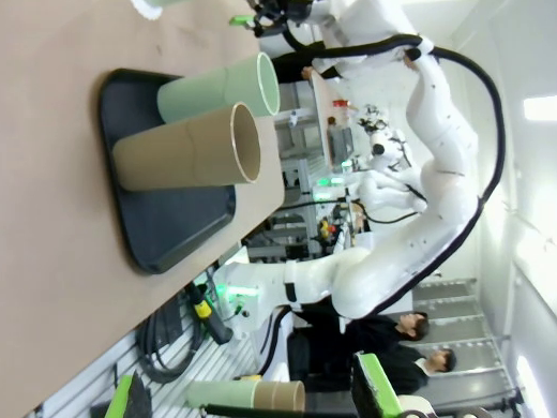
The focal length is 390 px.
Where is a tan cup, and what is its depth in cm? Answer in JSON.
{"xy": [209, 150], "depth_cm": 37.5}
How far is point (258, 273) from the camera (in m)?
1.00
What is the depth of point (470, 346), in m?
3.60
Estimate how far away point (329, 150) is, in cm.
232.2
